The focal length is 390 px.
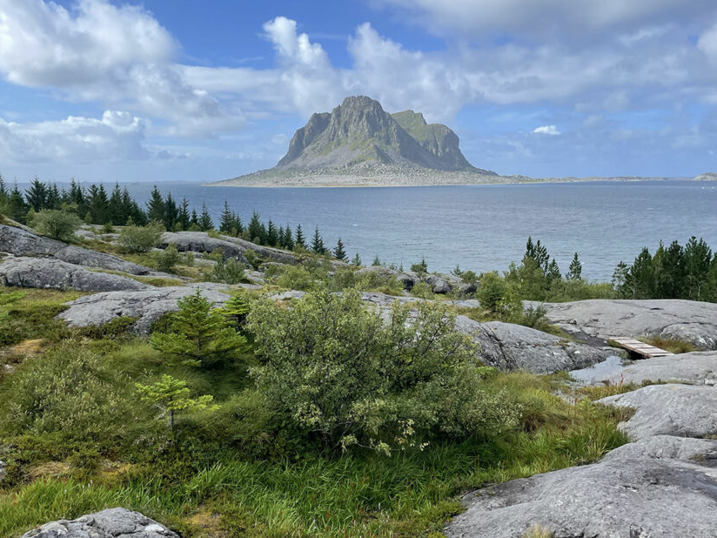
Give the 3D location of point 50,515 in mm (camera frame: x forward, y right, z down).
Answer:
(5175, -4226, 3382)

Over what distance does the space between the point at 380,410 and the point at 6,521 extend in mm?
6182

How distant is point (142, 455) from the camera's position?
24.6 ft

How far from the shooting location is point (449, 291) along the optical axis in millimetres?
58844

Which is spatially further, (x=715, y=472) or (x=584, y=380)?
(x=584, y=380)

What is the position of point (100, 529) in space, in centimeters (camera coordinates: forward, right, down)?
(477, -325, 328)

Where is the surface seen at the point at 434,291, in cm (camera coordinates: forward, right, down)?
(5883, 1140, 340)

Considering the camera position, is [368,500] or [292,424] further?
[292,424]

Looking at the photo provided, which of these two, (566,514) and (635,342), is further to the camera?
(635,342)

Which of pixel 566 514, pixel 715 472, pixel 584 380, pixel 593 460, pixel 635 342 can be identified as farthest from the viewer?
pixel 635 342

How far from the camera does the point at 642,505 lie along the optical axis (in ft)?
17.9

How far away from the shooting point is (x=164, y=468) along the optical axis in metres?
7.29

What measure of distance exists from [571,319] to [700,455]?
66.0ft

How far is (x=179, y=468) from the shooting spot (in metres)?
7.41

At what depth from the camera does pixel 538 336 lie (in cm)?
1983

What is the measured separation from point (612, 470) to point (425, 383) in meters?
4.43

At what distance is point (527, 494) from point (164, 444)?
7.04 m

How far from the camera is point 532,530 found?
5187 mm

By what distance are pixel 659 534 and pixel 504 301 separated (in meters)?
21.1

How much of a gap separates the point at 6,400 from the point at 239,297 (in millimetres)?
6613

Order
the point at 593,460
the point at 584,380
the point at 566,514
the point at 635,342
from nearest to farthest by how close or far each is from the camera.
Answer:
the point at 566,514 < the point at 593,460 < the point at 584,380 < the point at 635,342

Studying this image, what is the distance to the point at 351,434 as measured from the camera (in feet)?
27.7

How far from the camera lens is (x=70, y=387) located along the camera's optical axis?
907cm
